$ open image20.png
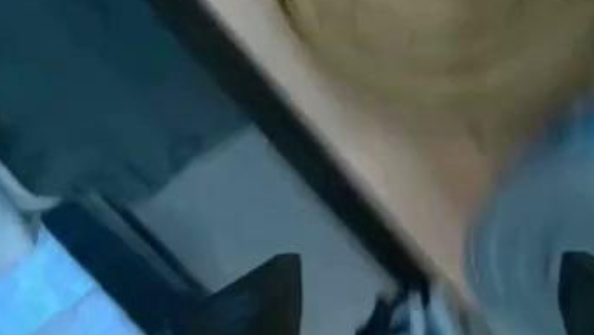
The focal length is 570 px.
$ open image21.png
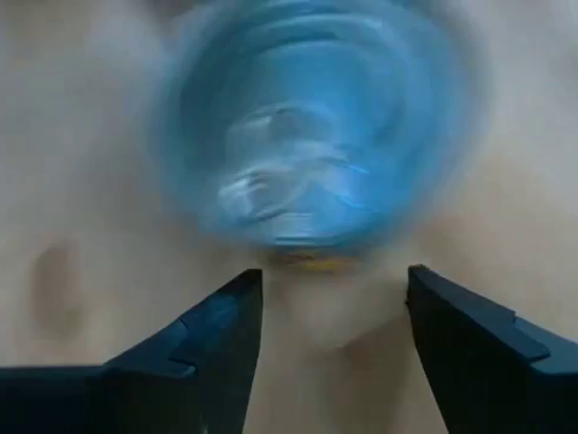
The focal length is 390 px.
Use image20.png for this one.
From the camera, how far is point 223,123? 229 mm
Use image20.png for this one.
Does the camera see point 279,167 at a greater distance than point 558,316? yes
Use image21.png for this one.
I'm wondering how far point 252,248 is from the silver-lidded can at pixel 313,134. 42 mm
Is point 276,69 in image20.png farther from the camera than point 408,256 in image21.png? yes
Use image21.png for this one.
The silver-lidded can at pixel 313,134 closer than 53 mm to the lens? no
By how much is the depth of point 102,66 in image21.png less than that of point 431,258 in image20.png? 48 mm
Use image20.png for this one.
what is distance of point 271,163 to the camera 227 mm
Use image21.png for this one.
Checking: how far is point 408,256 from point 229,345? 63 mm
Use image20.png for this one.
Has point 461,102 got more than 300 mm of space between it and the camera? no
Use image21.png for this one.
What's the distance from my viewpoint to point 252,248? 124 mm
